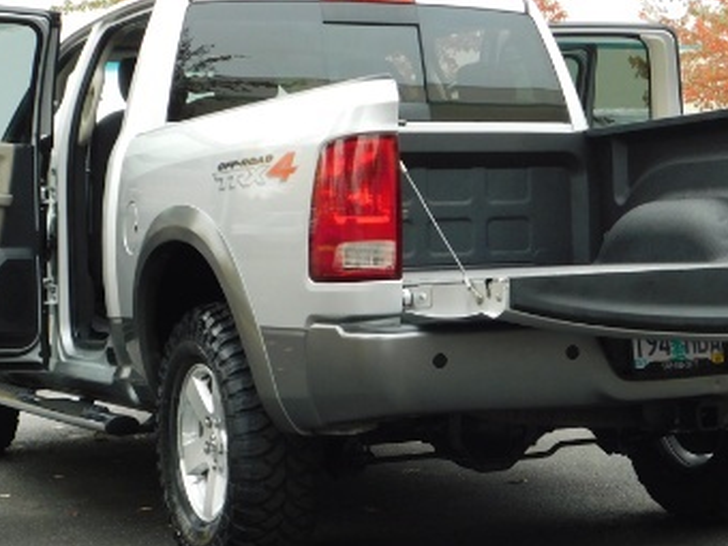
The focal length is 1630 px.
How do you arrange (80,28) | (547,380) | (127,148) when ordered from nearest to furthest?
(547,380) < (127,148) < (80,28)

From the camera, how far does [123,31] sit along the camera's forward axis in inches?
271

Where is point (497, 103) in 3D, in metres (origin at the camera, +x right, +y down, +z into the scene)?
(0.53, -0.68, 6.48)

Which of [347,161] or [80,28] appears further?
[80,28]

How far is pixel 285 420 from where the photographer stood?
16.4 ft

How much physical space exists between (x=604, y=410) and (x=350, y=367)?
868 mm

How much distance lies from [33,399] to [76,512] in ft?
1.69

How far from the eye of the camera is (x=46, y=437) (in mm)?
9284

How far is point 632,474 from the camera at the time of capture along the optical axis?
7.63 m

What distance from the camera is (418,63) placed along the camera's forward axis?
644cm

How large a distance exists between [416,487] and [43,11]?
2.66 m

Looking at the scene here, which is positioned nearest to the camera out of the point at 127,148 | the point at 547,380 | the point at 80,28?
the point at 547,380

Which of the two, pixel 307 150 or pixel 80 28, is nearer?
pixel 307 150

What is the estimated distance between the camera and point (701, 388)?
490 cm

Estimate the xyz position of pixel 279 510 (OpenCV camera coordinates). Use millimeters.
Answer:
(-273, 767, 5261)

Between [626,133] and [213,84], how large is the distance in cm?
158

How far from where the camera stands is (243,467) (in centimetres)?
519

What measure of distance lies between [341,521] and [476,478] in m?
1.16

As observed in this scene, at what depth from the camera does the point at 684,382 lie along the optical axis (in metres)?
4.88

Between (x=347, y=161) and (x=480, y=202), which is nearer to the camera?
(x=347, y=161)

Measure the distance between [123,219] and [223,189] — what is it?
1075mm

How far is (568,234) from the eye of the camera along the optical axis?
6328 millimetres

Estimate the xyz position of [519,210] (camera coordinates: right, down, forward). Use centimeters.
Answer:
(60, -24, 630)
